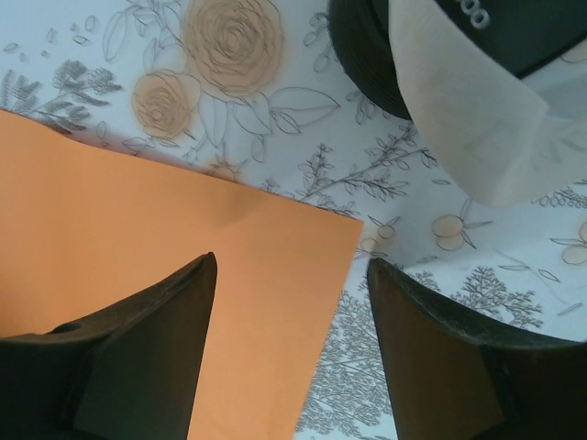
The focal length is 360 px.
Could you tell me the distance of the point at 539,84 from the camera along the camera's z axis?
4.24 inches

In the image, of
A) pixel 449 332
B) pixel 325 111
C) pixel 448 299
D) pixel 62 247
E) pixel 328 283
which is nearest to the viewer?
pixel 449 332

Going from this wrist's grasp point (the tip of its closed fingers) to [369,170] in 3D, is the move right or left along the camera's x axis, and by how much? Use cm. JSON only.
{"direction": "right", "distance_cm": 2.9}

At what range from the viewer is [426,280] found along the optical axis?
147 millimetres

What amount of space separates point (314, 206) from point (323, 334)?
6.6 cm

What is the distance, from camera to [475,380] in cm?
6.1

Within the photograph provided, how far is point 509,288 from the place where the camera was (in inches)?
5.42

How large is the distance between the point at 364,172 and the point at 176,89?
80 millimetres

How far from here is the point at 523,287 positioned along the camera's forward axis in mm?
136

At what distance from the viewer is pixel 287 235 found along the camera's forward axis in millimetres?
155

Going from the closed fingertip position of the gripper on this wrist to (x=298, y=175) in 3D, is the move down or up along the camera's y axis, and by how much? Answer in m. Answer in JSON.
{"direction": "up", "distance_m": 0.036}

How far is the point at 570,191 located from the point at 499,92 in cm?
7.2

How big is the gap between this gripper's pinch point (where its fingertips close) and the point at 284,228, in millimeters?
16

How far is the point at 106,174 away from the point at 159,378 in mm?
115

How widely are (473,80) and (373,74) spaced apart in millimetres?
41

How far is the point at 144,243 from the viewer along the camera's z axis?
7.12 inches

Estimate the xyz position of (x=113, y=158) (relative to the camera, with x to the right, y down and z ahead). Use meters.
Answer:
(-0.083, -0.028, 0.164)

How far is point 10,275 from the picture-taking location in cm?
22.5

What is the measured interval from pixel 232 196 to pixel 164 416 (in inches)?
3.43

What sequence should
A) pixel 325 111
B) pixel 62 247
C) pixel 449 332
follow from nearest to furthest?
pixel 449 332 → pixel 325 111 → pixel 62 247

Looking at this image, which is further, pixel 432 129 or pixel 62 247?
pixel 62 247

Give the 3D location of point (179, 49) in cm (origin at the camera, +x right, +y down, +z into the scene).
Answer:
(-4.3, -6.4, 13.4)

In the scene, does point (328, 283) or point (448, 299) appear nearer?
point (448, 299)

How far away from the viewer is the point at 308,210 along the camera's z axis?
0.147 meters

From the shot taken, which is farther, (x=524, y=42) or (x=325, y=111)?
(x=325, y=111)

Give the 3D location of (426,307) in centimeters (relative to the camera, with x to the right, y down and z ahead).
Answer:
(3.4, 2.3, 9.2)

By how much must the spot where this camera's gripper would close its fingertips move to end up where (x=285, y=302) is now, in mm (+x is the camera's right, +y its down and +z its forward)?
(-3, 20, 22)
